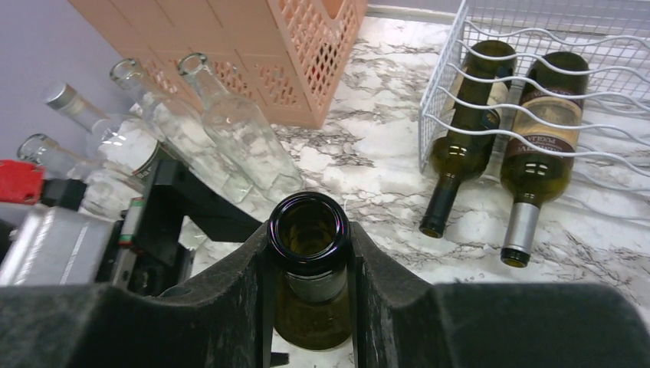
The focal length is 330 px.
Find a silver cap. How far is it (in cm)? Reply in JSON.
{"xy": [57, 95], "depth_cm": 37.1}
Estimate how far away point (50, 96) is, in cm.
37.2
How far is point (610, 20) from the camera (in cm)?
52.5
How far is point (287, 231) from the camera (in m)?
0.13
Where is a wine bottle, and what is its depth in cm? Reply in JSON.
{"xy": [307, 233], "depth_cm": 13.0}
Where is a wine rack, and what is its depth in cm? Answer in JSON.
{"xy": [596, 28], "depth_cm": 53.3}
